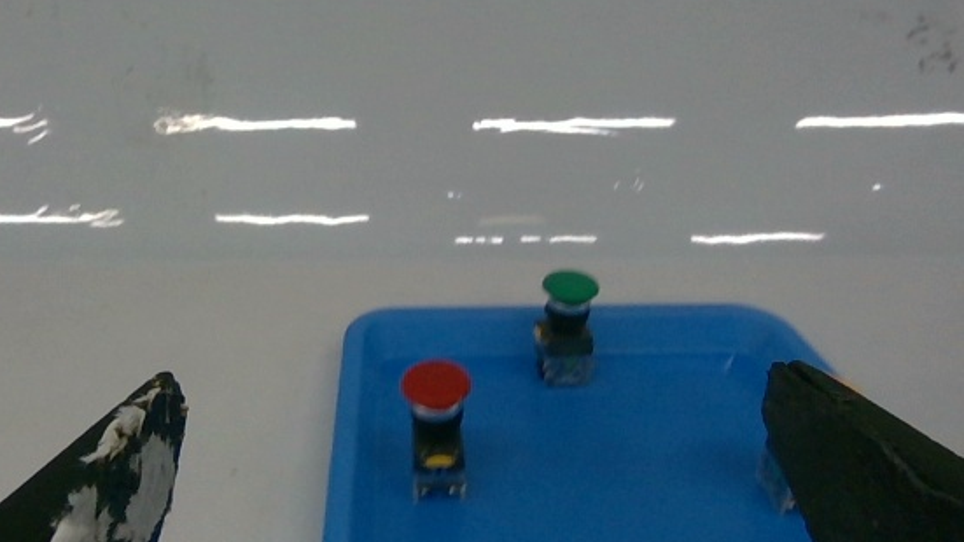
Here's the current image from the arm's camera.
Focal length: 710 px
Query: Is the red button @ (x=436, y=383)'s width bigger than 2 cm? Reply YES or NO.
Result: YES
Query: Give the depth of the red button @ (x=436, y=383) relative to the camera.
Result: 37.7 cm
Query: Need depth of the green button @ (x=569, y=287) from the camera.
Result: 47.4 cm
